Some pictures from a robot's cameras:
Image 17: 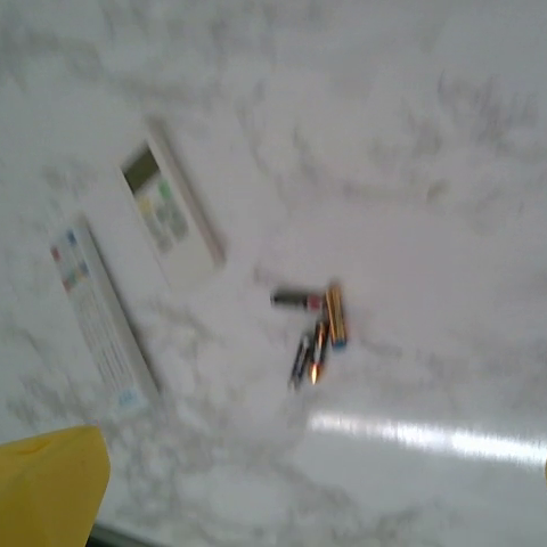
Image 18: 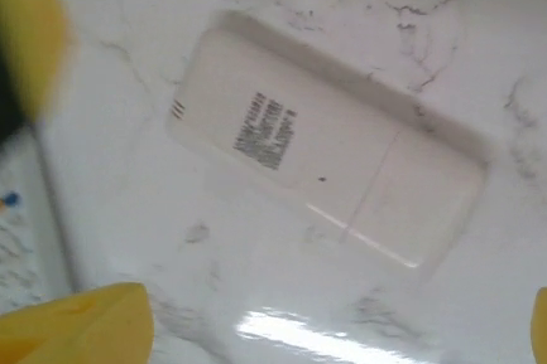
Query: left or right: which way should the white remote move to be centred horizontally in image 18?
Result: right
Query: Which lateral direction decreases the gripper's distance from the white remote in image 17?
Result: left
